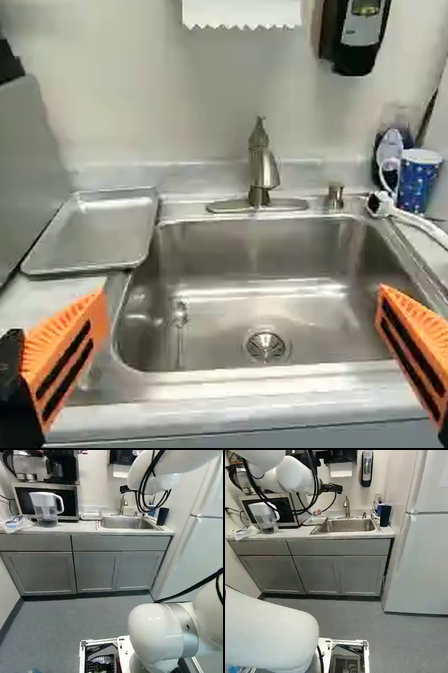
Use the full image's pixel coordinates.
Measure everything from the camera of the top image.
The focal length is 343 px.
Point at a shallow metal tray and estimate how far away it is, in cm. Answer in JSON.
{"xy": [92, 234], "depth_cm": 76.6}
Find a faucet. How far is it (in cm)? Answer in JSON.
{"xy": [262, 167], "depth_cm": 62.6}
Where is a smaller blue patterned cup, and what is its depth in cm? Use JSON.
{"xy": [415, 181], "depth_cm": 78.1}
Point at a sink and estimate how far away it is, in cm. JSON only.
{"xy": [262, 289], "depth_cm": 89.0}
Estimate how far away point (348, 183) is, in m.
0.940
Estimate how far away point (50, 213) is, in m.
0.808
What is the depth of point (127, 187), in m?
0.911
